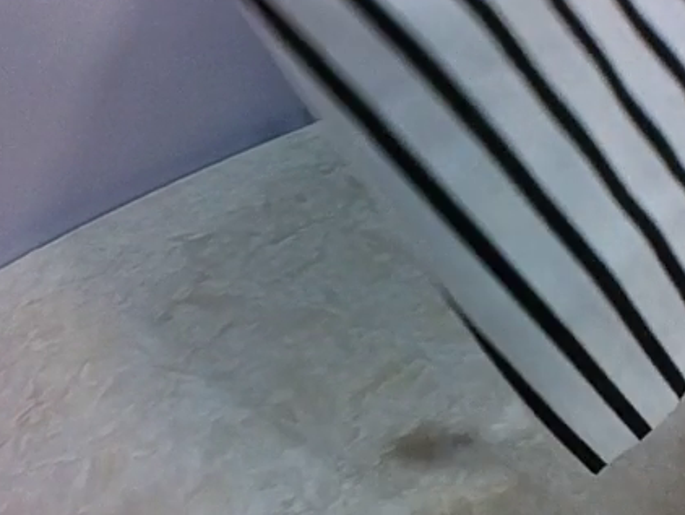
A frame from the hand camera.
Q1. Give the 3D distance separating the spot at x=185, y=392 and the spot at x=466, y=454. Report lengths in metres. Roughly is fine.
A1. 0.20 metres.

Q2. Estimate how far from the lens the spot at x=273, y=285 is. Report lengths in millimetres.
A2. 478 millimetres.

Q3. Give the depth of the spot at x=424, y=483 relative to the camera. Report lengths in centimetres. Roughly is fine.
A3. 32 centimetres.

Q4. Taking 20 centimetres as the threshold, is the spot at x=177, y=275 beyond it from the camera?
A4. Yes.

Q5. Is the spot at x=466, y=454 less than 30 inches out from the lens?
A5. Yes.

